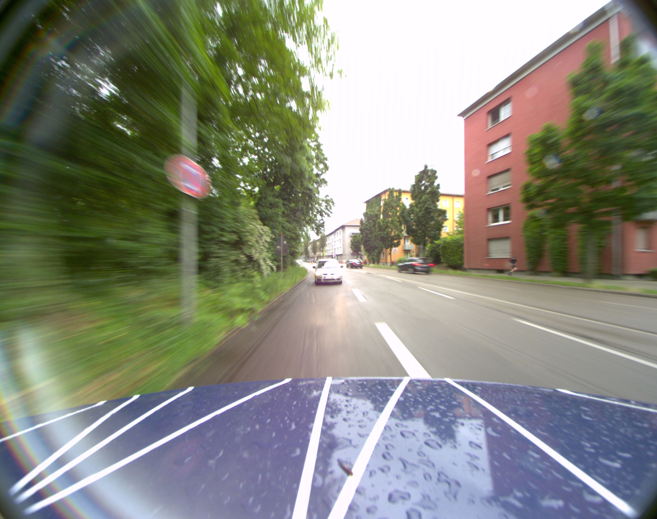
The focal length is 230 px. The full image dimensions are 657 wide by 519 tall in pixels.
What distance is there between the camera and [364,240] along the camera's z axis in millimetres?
44638

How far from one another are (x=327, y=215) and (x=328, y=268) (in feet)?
30.1

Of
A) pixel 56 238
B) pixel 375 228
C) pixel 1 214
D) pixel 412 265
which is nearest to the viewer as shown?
pixel 1 214

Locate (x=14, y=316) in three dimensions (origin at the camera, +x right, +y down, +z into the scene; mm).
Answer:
(-3376, 586, 2472)

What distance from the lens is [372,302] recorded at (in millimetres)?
8330

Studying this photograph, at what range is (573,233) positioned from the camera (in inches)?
566

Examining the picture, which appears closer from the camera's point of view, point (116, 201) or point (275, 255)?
point (116, 201)

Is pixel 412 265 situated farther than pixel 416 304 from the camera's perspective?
Yes

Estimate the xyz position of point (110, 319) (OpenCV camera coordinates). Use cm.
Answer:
(-323, 85, 340)

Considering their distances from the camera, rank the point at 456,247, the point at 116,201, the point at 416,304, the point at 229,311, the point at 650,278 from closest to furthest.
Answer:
the point at 116,201 → the point at 229,311 → the point at 416,304 → the point at 650,278 → the point at 456,247

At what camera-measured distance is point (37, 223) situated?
2742mm

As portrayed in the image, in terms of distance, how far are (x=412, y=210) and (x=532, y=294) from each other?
59.4 ft

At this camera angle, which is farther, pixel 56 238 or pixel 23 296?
pixel 56 238

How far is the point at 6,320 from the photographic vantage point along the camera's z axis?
2.38 metres

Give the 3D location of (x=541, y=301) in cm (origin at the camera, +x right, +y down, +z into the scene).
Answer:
(731, 137, 798)

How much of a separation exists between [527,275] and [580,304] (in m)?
11.5

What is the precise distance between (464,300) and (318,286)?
788cm

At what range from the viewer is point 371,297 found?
951 cm

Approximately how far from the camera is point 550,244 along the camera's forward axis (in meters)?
15.3

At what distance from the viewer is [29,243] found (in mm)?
2574

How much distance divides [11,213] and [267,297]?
5.85m

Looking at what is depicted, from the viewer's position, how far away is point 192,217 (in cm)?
721

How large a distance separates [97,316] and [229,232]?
5.54m
